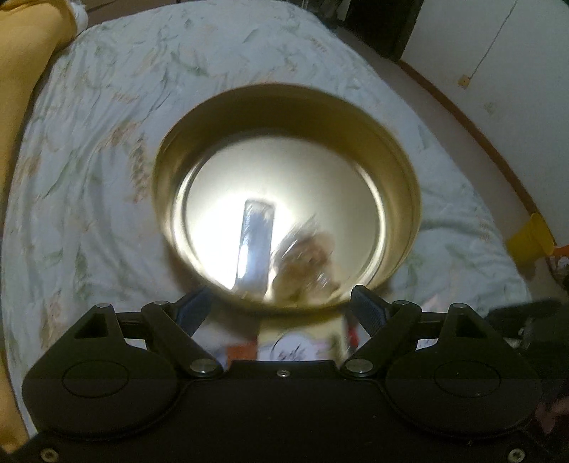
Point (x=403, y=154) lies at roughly 27.8 centimeters from the camera.
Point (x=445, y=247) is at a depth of 31.8 centimeters.
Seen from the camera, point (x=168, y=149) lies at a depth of 25.2 centimeters.
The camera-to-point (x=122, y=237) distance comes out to 25.5 centimeters.
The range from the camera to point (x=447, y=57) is 145.5 centimeters.
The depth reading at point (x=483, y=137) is 147.2 centimeters.
